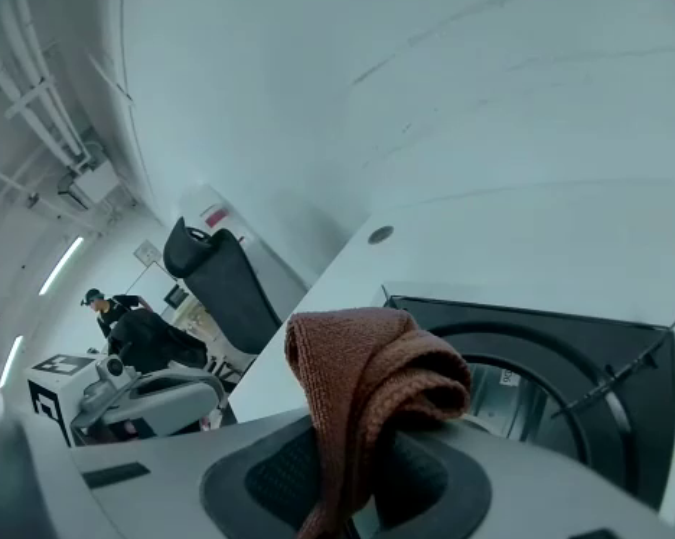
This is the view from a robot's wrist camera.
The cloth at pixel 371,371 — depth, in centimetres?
About 8.2 centimetres
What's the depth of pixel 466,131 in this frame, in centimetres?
About 33.5 centimetres
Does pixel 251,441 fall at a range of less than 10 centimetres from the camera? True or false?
True
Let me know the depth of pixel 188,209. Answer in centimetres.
About 114.7 centimetres
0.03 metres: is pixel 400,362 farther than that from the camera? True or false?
True
